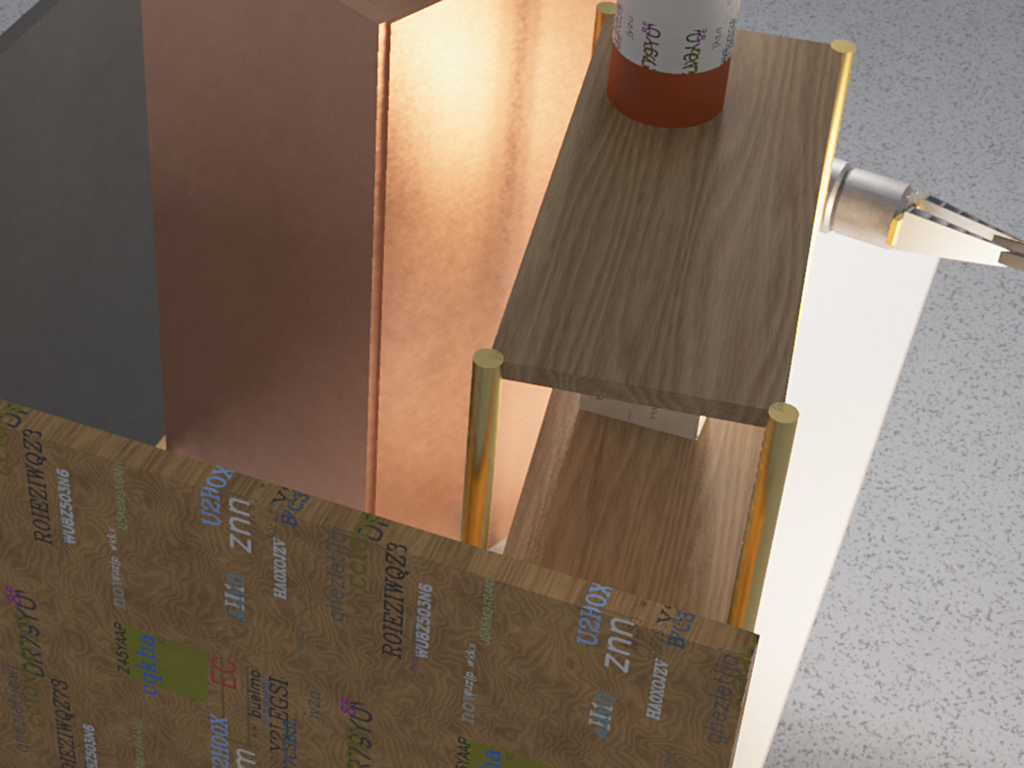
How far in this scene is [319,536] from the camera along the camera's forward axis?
1167 mm

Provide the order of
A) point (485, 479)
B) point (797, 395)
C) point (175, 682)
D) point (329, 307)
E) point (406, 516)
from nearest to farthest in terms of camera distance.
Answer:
point (485, 479) < point (175, 682) < point (329, 307) < point (406, 516) < point (797, 395)

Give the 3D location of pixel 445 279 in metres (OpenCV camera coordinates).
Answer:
(-0.049, -0.077, 1.518)

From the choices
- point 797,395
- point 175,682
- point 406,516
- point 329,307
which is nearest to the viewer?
point 175,682

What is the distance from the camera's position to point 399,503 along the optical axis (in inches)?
64.12

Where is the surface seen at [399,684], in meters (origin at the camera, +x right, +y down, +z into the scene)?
(-0.067, 0.178, 1.221)

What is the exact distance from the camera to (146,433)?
271.6cm

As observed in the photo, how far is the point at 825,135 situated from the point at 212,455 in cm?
66.8

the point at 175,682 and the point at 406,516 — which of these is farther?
the point at 406,516

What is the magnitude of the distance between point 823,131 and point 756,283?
0.172 metres

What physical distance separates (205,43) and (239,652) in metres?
0.466

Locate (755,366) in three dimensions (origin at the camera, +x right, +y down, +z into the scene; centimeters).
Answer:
(13.2, -1.0, 112.4)

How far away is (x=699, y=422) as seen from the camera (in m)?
1.465

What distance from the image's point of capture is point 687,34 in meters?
1.254

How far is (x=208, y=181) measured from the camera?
5.109 ft

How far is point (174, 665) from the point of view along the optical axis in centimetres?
128.7

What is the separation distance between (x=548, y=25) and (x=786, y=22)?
248.8 cm

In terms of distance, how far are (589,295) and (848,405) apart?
0.839 meters

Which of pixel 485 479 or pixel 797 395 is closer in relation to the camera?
pixel 485 479

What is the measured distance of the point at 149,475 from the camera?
118.7 centimetres

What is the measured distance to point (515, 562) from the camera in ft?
3.769

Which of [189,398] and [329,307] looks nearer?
[329,307]

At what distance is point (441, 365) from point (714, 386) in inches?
19.37
